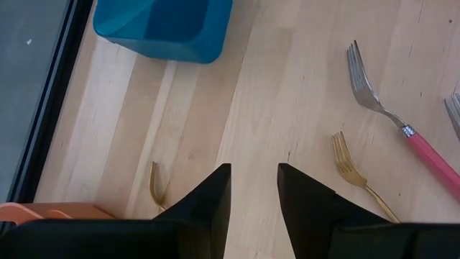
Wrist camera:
Question: In a swap of the gold fork located at column 357, row 178 and the red-handled fork located at column 430, row 157, is the gold fork located at column 357, row 178's trip across the image toward the left or right? Format: JSON
Answer: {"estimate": "right"}

Question: To centre the gold fork located at column 357, row 178, which direction would be counterproductive to pan, right or left? Format: JSON
Answer: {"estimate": "left"}

Question: If the gold utensil located at column 152, row 186 were moved slightly leftward in the frame, would it get farther from the red-handled fork located at column 430, row 157 in the image? Format: JSON
Answer: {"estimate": "yes"}

